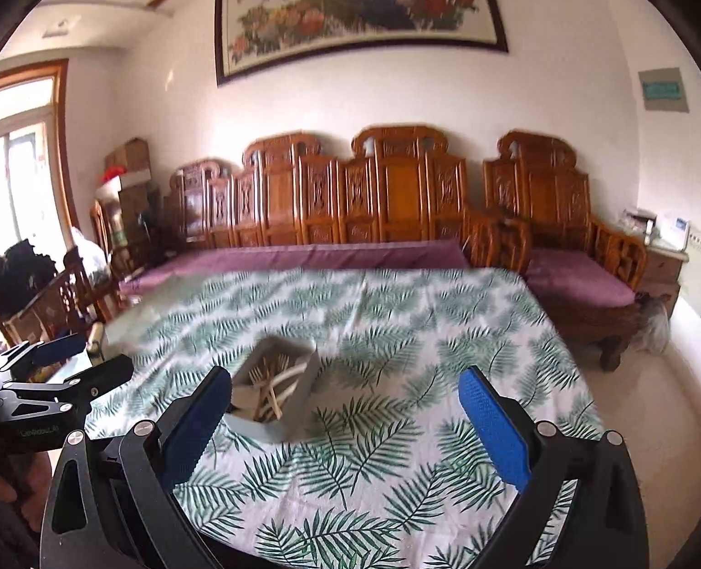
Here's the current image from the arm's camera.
- What's the distance from my viewpoint to point column 188, row 102? (Unit: metres)
- about 1.46 meters
- Estimate depth: point column 245, row 166. (Unit: metres)
- about 1.57 meters
- So how far away from us is point column 155, row 253 in this picture? (Unit: metres)
- about 1.65 meters
- What depth would a depth sensor at the camera report for point column 359, row 450? (Unit: metres)
- about 0.35 meters
- Of point column 186, row 84 and point column 575, row 363, is the latter farther from the camera?
- no
